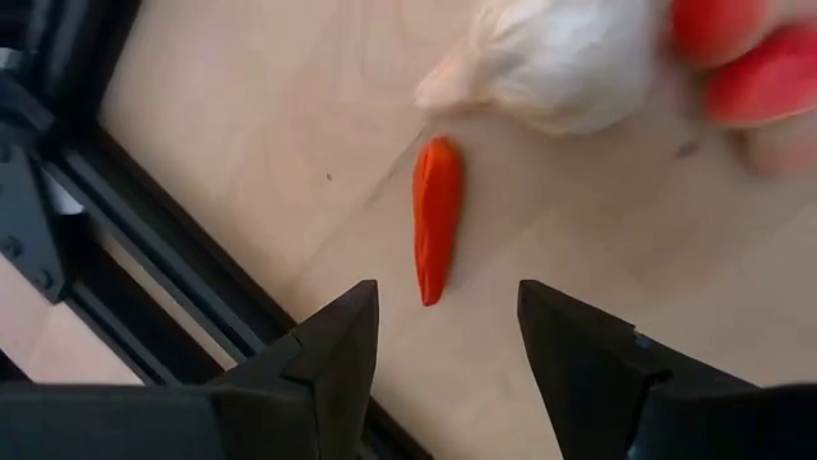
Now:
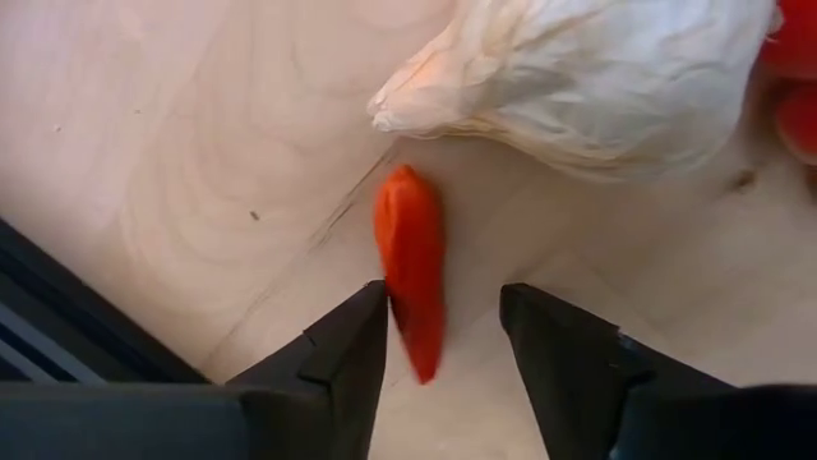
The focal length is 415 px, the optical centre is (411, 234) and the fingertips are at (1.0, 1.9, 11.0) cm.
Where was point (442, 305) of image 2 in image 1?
[452, 247]
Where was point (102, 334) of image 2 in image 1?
[215, 268]
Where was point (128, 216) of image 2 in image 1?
[241, 180]
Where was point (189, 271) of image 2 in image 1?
[278, 221]
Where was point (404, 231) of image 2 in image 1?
[431, 188]
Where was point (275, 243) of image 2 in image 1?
[341, 198]
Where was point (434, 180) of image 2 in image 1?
[460, 148]
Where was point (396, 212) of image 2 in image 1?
[428, 173]
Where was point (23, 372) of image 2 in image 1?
[156, 302]
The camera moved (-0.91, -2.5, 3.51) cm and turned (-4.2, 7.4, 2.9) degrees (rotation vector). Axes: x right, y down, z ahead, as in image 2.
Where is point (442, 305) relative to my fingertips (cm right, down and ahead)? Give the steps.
In image 1: (452, 247)
Lens distortion: small
Without the rotation = (452, 247) rotated by (4.2, -7.4, -2.9) degrees = (398, 216)
Disparity in y = 216 - 305 = -89 px
Pixels from centre = 216 - 234 = -18 px
Depth = (focal length · move down - pixels from centre · move ahead) / disparity = (415 · (-2.5) - (-18) · 3.51) / (-89) = (-1037.5 - (-63.18)) / (-89) = -974.32 / (-89) = 10.9 cm
Right of the camera = (x - centre x) · depth / focal length = (442 - 411) · 10.9 / 415 = 0.8 cm
Down from the camera = (y - centre y) · depth / focal length = (305 - 234) · 10.9 / 415 = 1.9 cm
From the fingertips = (right, down, depth) - fingertips = (0.8, 1.9, 10.9) - (1.0, 1.9, 11.0) = (-0.2, 0.0, -0.1) cm
Between the fingers? yes
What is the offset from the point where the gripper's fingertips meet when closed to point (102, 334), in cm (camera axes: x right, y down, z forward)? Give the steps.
In image 1: (215, 268)
Lens distortion: small
Without the rotation = (215, 268) rotated by (4.2, -7.4, -2.9) degrees = (147, 251)
Disparity in y = 251 - 334 = -83 px
Pixels from centre = 251 - 234 = 17 px
Depth = (focal length · move down - pixels from centre · move ahead) / disparity = (415 · (-2.5) - 17 · 3.51) / (-83) = (-1037.5 - 59.67) / (-83) = -1097.17 / (-83) = 13.2 cm
Right of the camera = (x - centre x) · depth / focal length = (102 - 411) · 13.2 / 415 = -9.8 cm
Down from the camera = (y - centre y) · depth / focal length = (334 - 234) · 13.2 / 415 = 3.2 cm
From the fingertips = (right, down, depth) - fingertips = (-9.8, 3.2, 13.2) - (1.0, 1.9, 11.0) = (-10.8, 1.3, 2.2) cm
Between the fingers? no
